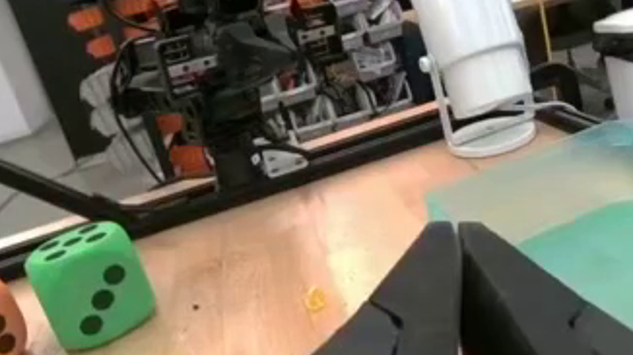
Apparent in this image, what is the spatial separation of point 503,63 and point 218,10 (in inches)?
11.55

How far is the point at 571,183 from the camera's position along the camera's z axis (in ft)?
1.613

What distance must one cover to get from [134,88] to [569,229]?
598mm

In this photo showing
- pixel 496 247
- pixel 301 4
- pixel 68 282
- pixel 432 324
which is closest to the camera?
pixel 432 324

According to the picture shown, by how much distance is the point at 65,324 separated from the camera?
0.529 metres

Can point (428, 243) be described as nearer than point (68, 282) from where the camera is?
Yes

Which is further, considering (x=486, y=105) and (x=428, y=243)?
(x=486, y=105)

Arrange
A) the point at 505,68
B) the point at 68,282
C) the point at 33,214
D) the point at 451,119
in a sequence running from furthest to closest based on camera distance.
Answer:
the point at 33,214, the point at 451,119, the point at 505,68, the point at 68,282

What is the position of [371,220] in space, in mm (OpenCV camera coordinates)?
(55, 41, 615)

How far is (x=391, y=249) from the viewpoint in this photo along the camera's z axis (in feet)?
1.795

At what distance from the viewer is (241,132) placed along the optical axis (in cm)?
75.6

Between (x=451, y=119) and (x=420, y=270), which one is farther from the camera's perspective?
(x=451, y=119)

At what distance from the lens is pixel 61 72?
4.179 metres

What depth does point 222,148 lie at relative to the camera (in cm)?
75.5

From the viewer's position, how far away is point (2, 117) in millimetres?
5398

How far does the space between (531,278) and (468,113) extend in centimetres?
61.1

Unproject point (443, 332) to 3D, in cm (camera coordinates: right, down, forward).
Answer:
(1.4, 1.6, 6.7)

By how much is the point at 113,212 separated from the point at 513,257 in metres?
0.716

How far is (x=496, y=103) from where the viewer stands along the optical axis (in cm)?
65.4

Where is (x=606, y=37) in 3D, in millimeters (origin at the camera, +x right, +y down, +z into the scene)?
(1075, -516, 2211)

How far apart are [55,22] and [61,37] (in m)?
0.099

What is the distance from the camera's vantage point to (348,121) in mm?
2345

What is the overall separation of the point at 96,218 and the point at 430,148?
394 mm
